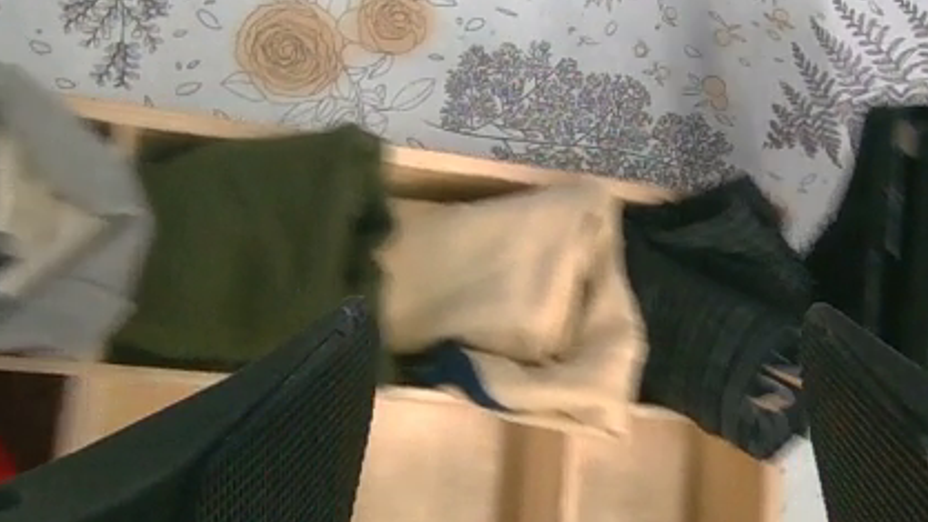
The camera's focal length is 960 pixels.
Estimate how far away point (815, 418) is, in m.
0.14
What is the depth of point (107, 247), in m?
0.25
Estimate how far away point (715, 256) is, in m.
0.31
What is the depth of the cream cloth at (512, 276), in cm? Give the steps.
Physical size ≈ 6.7 cm
Opposite edges: (512, 194), (512, 409)
Apparent size = 409 - 194 = 215 px
Depth = focal length * physical size / apparent size = 960 * 6.7 / 215 = 29.9 cm
